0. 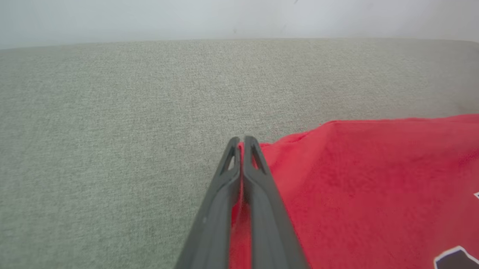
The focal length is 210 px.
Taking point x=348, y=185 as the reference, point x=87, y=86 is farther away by 1.5 inches.
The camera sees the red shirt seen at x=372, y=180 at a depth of 6.3 inches.
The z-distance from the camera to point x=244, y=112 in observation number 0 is 7.5 inches.
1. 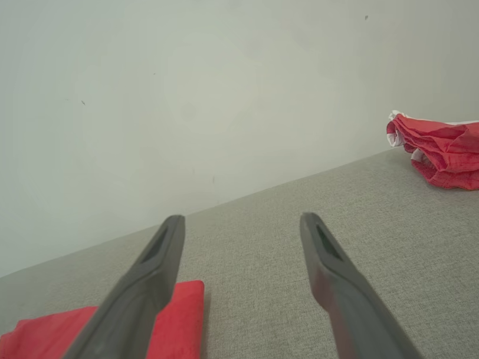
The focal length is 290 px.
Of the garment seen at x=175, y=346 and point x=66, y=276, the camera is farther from point x=66, y=276.
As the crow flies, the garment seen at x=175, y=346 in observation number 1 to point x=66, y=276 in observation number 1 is 11.1 inches.
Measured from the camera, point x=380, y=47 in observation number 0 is 13.5 inches away.
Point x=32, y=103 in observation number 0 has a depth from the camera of 6.8 inches.
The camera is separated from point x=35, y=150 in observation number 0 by 5.7 inches.
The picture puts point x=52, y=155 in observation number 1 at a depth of 26.6 inches.
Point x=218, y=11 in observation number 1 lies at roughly 22.5 inches from the camera.
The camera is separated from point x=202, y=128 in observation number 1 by 25.1 inches.
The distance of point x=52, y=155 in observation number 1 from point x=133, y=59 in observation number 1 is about 11.3 inches.
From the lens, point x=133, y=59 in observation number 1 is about 23.8 inches away.
